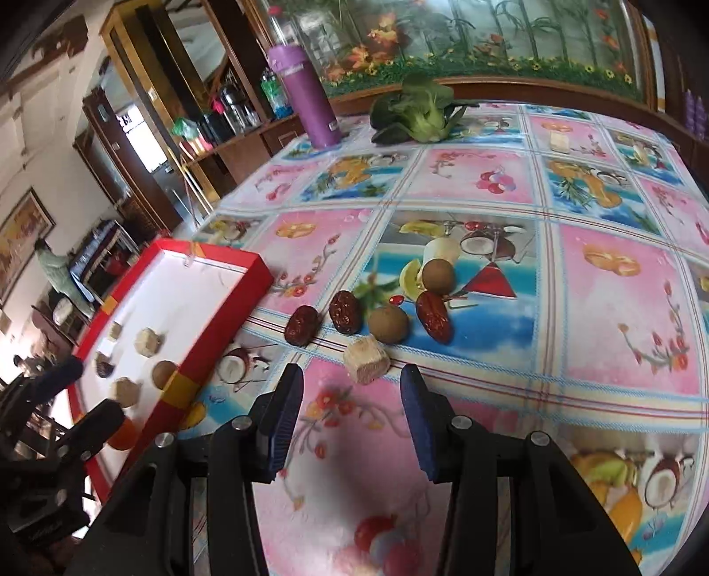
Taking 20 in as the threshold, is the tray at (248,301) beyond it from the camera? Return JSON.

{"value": false}

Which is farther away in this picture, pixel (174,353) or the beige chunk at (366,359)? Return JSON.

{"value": "pixel (174,353)"}

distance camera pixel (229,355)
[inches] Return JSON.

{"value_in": 7.5}

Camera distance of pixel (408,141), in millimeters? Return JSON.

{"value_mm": 346}

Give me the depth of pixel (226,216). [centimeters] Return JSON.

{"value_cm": 36.3}

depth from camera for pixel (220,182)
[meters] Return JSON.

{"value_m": 1.850}

